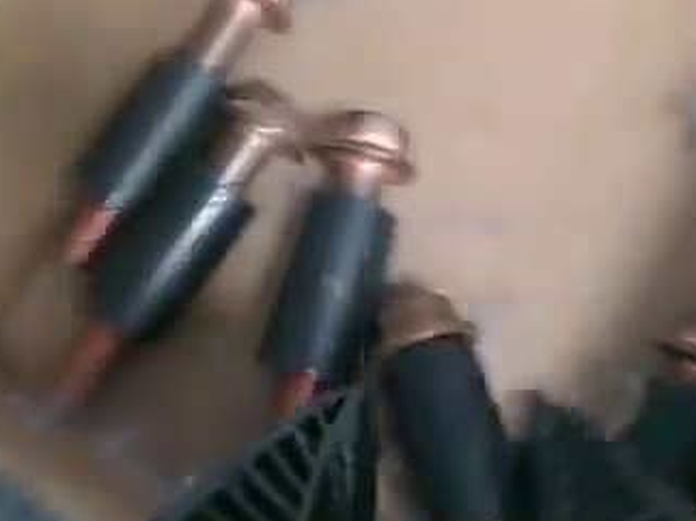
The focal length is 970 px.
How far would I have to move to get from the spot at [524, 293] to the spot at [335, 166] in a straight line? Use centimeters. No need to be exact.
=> The direct distance between the spot at [524, 293] and the spot at [335, 166] works out to 5 centimeters.
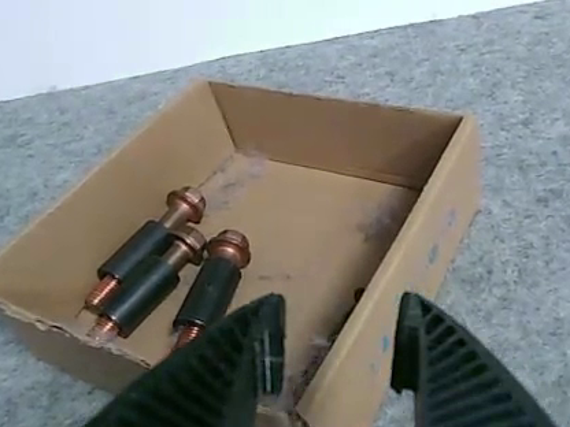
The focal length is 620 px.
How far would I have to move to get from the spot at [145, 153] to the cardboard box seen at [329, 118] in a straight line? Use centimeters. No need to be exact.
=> The direct distance between the spot at [145, 153] and the cardboard box seen at [329, 118] works out to 9 centimeters.
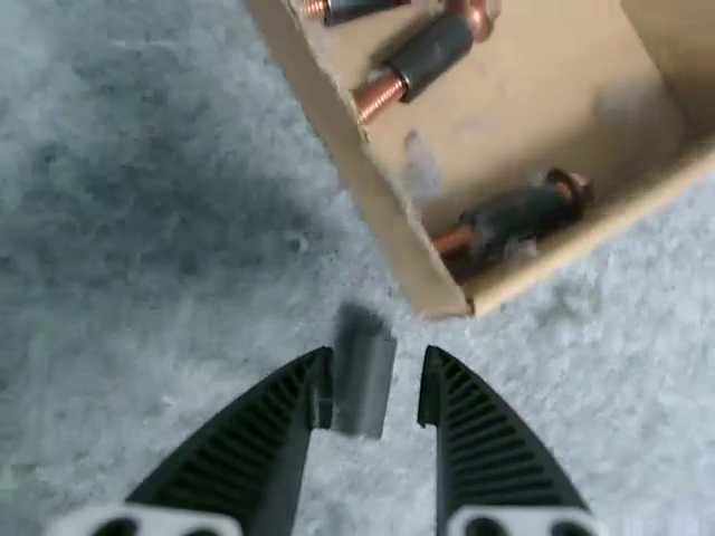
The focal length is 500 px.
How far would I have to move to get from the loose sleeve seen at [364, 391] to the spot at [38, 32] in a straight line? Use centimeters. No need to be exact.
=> The direct distance between the loose sleeve seen at [364, 391] and the spot at [38, 32] works out to 17 centimeters.
